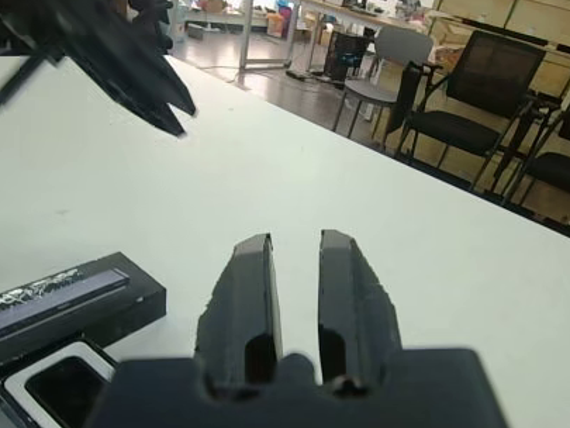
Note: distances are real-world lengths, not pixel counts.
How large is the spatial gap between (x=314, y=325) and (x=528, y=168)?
103.93 inches

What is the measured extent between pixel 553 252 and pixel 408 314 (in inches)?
11.36

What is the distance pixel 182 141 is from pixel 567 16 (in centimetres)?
371.2

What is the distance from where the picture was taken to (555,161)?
100.74 inches

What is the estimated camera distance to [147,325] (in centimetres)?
29.0

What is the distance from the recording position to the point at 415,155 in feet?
10.850

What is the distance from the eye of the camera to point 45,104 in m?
0.601

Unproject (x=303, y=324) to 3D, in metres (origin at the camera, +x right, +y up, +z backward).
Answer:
(0.014, -0.087, -0.320)

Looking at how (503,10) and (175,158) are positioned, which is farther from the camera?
(503,10)

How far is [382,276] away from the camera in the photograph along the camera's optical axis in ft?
1.300

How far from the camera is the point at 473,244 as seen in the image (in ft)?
1.620

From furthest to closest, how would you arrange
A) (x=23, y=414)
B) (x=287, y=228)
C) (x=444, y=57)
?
(x=444, y=57) > (x=287, y=228) > (x=23, y=414)

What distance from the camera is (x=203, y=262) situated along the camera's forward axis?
36.6 centimetres

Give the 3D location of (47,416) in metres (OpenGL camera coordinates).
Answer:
(-0.117, -0.099, -0.200)

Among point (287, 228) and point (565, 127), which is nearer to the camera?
point (287, 228)

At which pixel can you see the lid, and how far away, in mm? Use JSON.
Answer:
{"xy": [51, 309], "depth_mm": 258}

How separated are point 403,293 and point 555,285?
8.04 inches

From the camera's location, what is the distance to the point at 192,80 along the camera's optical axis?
0.851 metres
